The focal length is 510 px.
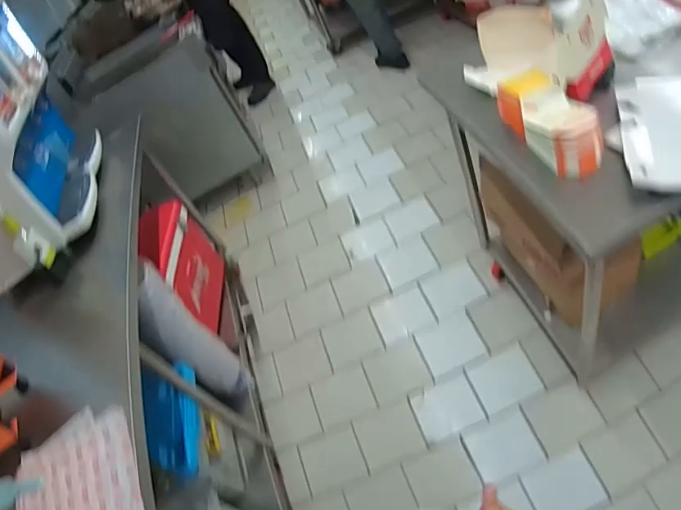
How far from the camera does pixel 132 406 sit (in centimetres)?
82.7

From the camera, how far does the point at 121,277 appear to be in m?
1.24

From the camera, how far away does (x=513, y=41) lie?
981 millimetres

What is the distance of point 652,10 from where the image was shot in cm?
97.0

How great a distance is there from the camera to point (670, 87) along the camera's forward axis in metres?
0.83

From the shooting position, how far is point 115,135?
1.63m

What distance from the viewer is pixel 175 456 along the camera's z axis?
117.2 centimetres

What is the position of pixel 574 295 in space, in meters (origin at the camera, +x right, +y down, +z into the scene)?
(0.632, 0.112, 1.262)

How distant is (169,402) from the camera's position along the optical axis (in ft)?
4.14

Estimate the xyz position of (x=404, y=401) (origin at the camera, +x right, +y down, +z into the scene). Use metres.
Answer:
(0.198, 0.464, 1.533)

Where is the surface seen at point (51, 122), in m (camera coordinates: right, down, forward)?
(-0.919, -0.409, 1.356)

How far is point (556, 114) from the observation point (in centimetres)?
81.8
